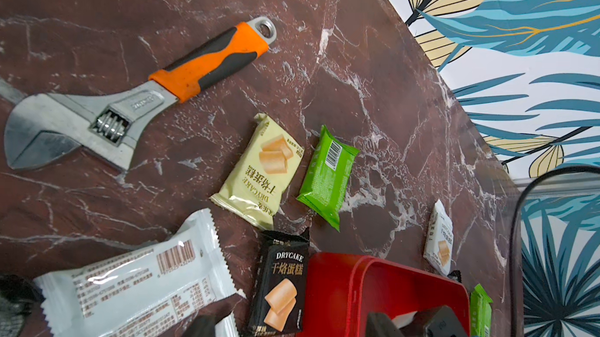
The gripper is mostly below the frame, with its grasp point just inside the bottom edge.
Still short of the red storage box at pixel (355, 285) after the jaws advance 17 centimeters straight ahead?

No

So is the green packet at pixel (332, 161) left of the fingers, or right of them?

Right

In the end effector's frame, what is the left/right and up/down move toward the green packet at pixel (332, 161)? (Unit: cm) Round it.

Right 4 centimeters, down 4 centimeters

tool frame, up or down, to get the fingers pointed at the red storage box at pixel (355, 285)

Down

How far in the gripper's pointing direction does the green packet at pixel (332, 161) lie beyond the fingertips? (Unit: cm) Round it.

18 centimeters

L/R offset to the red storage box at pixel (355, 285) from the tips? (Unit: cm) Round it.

Right 5 centimeters

